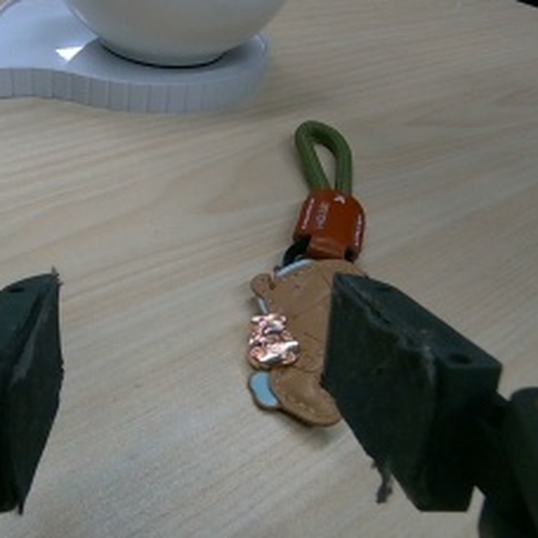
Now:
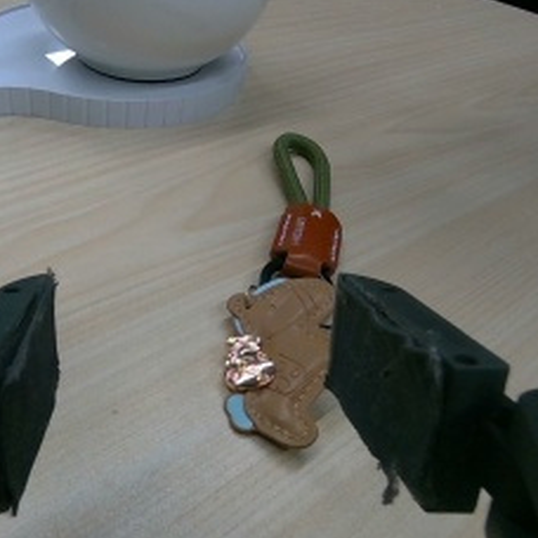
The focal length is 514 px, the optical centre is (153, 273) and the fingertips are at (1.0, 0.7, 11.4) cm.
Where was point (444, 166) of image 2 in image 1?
[465, 159]
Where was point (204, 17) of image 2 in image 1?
[229, 2]
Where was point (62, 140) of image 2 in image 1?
[83, 122]
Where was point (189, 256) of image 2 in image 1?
[212, 237]
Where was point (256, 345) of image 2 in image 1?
[280, 324]
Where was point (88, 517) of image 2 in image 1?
[112, 487]
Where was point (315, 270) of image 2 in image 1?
[338, 253]
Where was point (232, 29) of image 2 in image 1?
[253, 19]
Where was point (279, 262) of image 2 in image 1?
[302, 245]
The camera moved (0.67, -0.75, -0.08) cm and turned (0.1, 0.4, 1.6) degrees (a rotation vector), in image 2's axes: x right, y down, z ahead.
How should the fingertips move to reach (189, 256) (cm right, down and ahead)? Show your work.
In image 1: (212, 237)
Lens distortion: small
Corrected for the turn = (212, 237) rotated by (-0.1, -0.4, -1.6) degrees = (207, 236)
Disparity in y = 236 - 256 = -20 px
Pixels from centre = 236 - 273 = -37 px
Depth = (focal length * move down - pixels from centre * move ahead) / disparity = (514 * (-0.75) - (-37) * (-0.08)) / (-20) = (-385.5 - 2.96) / (-20) = -388.46 / (-20) = 19.4 cm
Right of the camera = (x - centre x) * depth / focal length = (189 - 153) * 19.4 / 514 = 1.4 cm
Down from the camera = (y - centre y) * depth / focal length = (256 - 273) * 19.4 / 514 = -0.6 cm
From the fingertips = (right, down, depth) - fingertips = (1.4, -0.6, 19.4) - (1.0, 0.7, 11.4) = (0.4, -1.3, 8.0) cm
Between the fingers? no
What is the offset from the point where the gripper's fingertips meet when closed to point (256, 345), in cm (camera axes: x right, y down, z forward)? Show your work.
In image 1: (280, 324)
Lens distortion: small
Corrected for the turn = (280, 324) rotated by (-0.1, -0.4, -1.6) degrees = (278, 321)
Disparity in y = 321 - 345 = -24 px
Pixels from centre = 321 - 273 = 48 px
Depth = (focal length * move down - pixels from centre * move ahead) / disparity = (514 * (-0.75) - 48 * (-0.08)) / (-24) = (-385.5 - (-3.84)) / (-24) = -381.66 / (-24) = 15.9 cm
Right of the camera = (x - centre x) * depth / focal length = (256 - 153) * 15.9 / 514 = 3.2 cm
Down from the camera = (y - centre y) * depth / focal length = (345 - 273) * 15.9 / 514 = 2.2 cm
From the fingertips = (right, down, depth) - fingertips = (3.2, 2.2, 15.9) - (1.0, 0.7, 11.4) = (2.2, 1.5, 4.5) cm
Between the fingers? no
